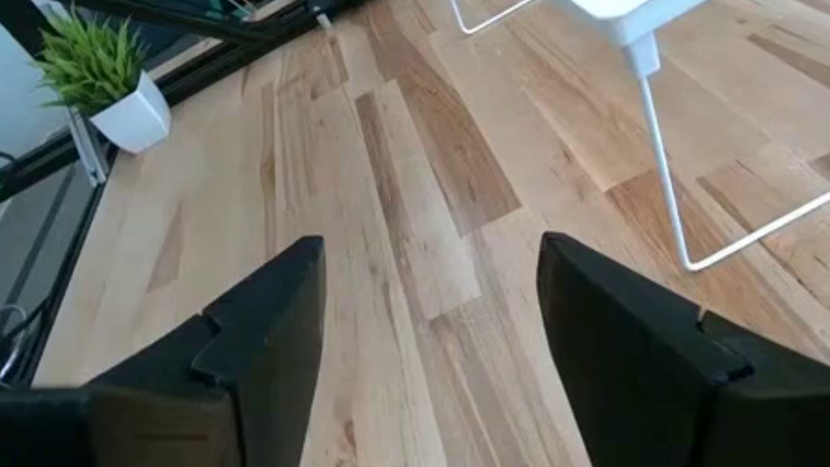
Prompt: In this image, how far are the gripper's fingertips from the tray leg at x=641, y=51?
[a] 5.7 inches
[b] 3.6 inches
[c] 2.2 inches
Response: a

